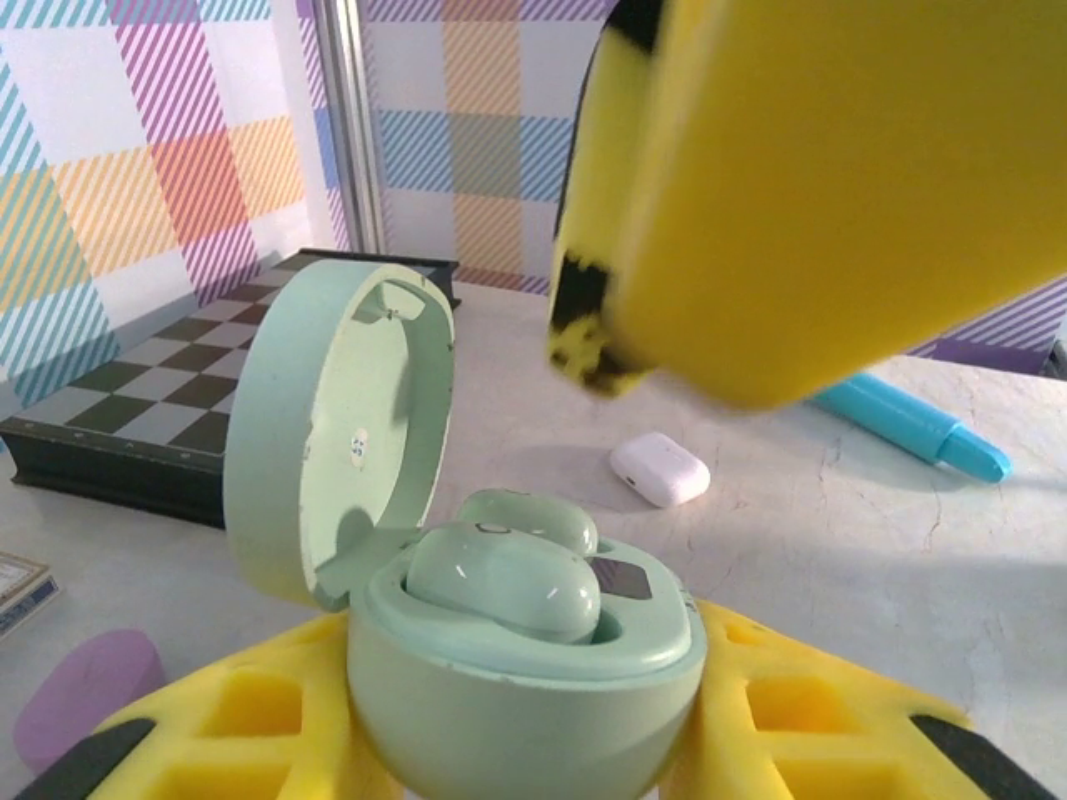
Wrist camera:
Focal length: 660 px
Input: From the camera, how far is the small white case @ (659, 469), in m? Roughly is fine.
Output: 0.39
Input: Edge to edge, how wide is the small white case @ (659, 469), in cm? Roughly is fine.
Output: 5
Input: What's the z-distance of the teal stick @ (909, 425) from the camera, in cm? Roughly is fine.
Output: 43
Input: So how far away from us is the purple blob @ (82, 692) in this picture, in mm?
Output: 265
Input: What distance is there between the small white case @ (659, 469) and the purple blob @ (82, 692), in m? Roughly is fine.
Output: 0.30
